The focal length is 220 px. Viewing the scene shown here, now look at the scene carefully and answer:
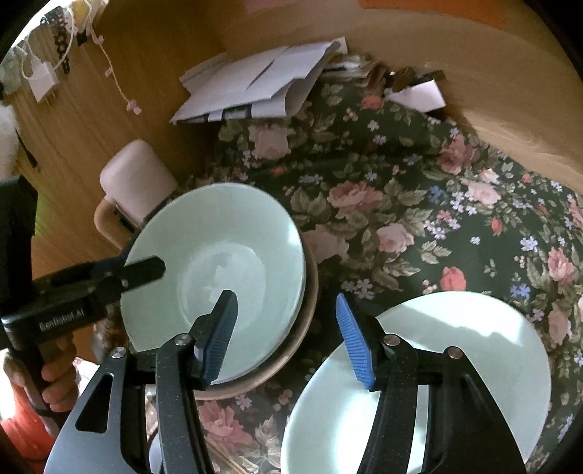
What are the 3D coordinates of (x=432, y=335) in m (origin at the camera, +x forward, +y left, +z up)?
(0.115, -0.096, -0.061)

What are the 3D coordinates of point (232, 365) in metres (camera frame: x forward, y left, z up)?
(0.116, 0.031, -0.073)

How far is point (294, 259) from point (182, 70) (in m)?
0.355

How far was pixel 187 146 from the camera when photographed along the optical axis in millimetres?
306

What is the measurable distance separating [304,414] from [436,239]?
17.9 centimetres

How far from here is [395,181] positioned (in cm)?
22.8

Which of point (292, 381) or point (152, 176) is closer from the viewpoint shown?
point (292, 381)

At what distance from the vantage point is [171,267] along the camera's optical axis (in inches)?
7.14

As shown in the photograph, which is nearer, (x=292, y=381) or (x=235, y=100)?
(x=292, y=381)

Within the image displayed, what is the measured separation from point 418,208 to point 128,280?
10.36 inches

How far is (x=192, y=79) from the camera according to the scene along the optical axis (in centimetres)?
27.6

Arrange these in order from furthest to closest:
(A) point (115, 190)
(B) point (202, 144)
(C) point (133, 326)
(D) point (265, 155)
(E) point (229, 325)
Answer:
1. (B) point (202, 144)
2. (D) point (265, 155)
3. (A) point (115, 190)
4. (C) point (133, 326)
5. (E) point (229, 325)

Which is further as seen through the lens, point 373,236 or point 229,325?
point 373,236

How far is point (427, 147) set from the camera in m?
0.202

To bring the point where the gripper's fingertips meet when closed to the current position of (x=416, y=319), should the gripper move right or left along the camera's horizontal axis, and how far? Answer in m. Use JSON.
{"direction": "right", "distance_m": 0.081}

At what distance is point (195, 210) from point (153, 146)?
183mm

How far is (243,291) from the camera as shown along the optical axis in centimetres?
17.3

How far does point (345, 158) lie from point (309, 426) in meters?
0.276

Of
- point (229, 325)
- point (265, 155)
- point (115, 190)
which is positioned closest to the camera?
point (229, 325)

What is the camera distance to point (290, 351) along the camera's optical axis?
0.383ft

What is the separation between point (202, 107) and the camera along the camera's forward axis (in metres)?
0.224

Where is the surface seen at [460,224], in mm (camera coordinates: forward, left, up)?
(173, -173, 17)

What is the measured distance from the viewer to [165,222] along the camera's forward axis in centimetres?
17.3

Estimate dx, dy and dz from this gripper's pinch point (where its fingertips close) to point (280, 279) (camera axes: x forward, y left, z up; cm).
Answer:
(2.2, 0.4, 1.1)

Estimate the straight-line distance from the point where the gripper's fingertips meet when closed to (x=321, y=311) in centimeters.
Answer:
5.3

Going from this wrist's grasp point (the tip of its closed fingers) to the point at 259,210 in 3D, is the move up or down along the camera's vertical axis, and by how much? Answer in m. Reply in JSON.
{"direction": "up", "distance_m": 0.059}

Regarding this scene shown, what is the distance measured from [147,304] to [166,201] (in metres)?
0.141
